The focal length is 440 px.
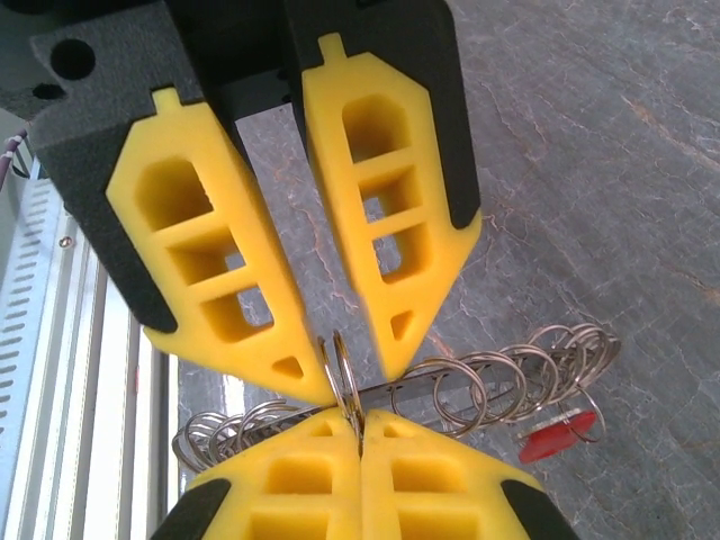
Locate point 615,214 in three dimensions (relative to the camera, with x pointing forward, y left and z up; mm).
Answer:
(316, -182, 38)

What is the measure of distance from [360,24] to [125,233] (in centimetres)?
5.1

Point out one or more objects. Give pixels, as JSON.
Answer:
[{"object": "thin silver split-wire keyring", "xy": [341, 366]}]

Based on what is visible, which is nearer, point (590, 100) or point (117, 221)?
point (117, 221)

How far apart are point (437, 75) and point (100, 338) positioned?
0.331m

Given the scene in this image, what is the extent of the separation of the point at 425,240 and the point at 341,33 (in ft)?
0.129

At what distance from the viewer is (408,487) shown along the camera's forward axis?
72 millimetres

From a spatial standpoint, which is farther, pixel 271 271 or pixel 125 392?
pixel 125 392

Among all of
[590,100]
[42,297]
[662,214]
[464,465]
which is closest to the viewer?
[464,465]

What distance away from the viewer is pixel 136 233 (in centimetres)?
7.3

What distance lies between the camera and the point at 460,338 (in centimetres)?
28.7

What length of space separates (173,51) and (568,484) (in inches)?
10.68

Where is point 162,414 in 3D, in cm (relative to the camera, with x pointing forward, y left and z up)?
(28.8, 13.3, -9.8)

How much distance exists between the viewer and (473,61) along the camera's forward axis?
1.347 feet

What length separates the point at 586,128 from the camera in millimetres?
356

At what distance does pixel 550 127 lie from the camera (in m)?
0.361

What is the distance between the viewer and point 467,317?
0.293 metres

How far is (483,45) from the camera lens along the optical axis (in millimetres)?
419
